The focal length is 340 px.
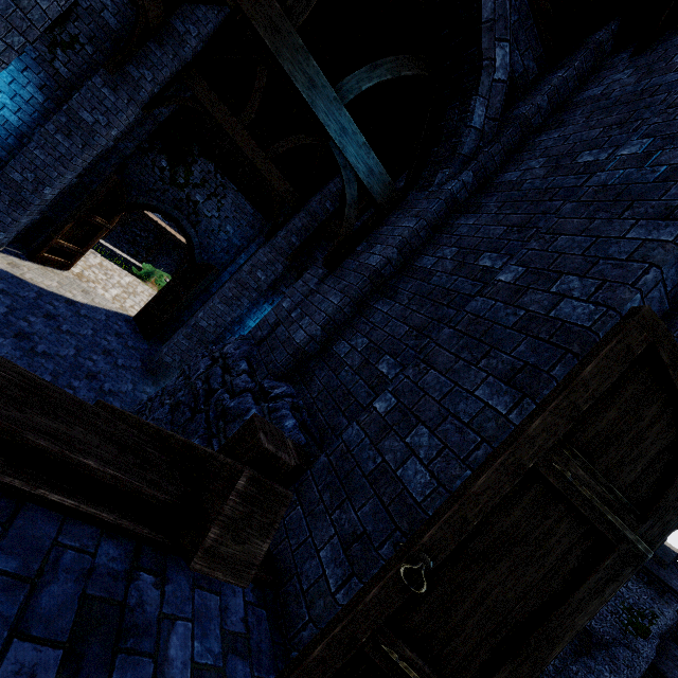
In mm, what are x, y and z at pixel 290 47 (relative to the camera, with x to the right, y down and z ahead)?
(-617, -3736, 4340)

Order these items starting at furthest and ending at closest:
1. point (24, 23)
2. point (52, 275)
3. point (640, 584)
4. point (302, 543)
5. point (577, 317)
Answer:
point (640, 584) > point (52, 275) > point (24, 23) > point (302, 543) > point (577, 317)

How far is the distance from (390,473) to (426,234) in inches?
137

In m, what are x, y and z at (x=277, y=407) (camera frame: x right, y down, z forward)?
(-0.71, 0.79, 3.90)

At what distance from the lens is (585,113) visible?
418cm

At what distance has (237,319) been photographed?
10.8 m

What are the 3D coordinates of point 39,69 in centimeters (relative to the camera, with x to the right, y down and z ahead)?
(-657, -592, 745)

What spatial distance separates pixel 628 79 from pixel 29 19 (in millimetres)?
6965

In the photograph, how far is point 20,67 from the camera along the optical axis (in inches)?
289

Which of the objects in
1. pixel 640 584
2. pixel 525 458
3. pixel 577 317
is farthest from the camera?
pixel 640 584

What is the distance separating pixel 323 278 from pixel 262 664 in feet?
15.3

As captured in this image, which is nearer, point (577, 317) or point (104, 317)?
point (577, 317)

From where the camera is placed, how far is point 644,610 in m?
30.1

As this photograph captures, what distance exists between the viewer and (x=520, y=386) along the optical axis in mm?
2109

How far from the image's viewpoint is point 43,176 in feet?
25.7

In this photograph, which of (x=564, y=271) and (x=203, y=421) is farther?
(x=203, y=421)

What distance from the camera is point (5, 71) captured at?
7.28m

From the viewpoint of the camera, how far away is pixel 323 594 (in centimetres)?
206

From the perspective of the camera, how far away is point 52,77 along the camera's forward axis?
298 inches

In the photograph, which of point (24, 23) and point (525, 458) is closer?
point (525, 458)

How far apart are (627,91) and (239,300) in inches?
362

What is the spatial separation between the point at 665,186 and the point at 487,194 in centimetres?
227

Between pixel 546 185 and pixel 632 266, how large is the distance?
2084 millimetres
